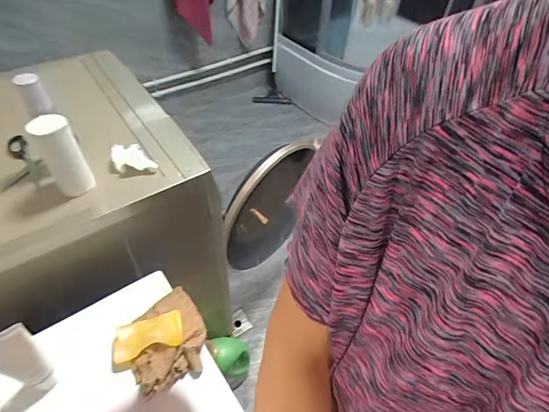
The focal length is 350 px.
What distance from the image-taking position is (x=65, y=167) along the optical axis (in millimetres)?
554

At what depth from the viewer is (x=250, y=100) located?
1.771m

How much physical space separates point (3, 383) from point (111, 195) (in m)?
0.305

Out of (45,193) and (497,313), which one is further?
(45,193)

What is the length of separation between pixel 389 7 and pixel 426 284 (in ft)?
8.242

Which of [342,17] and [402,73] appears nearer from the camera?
[402,73]

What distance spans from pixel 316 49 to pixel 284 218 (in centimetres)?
104.5

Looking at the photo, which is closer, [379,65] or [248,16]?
[379,65]

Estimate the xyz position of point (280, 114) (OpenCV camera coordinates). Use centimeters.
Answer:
(3.2, -49.2, 186.9)

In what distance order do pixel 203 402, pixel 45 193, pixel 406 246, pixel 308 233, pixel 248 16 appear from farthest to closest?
pixel 248 16 > pixel 45 193 > pixel 203 402 > pixel 308 233 > pixel 406 246

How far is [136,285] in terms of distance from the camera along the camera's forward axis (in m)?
0.622

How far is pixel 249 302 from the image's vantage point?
1.458 metres

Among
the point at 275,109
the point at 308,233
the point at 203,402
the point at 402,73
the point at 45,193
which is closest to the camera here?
the point at 402,73

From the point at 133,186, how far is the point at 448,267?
1.777ft

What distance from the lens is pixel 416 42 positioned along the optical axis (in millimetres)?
201

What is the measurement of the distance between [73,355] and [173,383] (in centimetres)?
19.9

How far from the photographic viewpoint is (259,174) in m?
0.867

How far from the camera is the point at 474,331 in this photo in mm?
205

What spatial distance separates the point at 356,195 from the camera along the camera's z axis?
22.9 centimetres

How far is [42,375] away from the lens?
47.9 cm

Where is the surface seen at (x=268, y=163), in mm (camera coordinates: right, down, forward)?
(-14, -109, 888)

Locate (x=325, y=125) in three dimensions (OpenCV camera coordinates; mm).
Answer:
(285, -447, 1935)

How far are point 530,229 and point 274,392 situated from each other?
0.247 m
